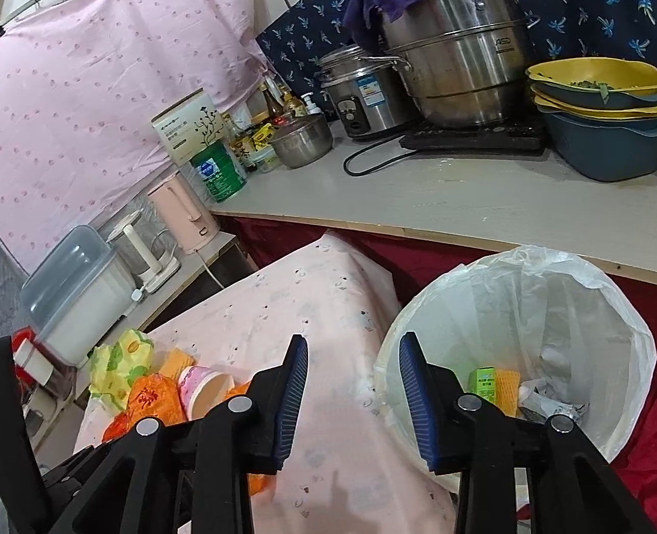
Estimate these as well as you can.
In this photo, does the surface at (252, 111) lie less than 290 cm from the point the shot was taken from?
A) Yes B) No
A) Yes
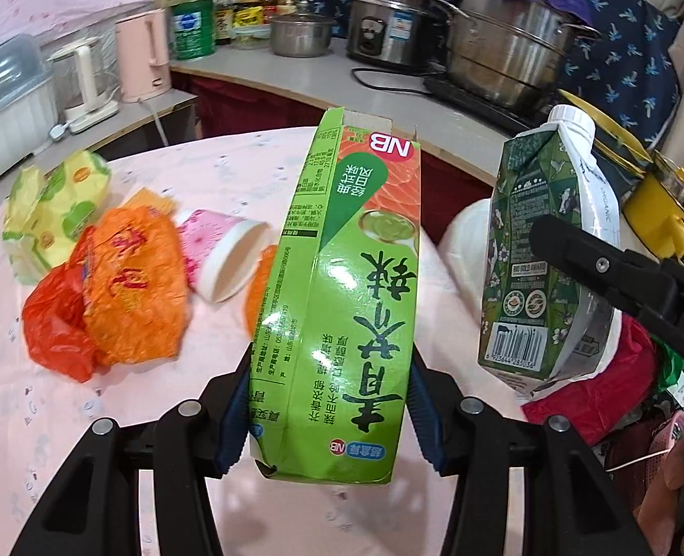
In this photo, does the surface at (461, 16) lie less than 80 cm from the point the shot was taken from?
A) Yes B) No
A) Yes
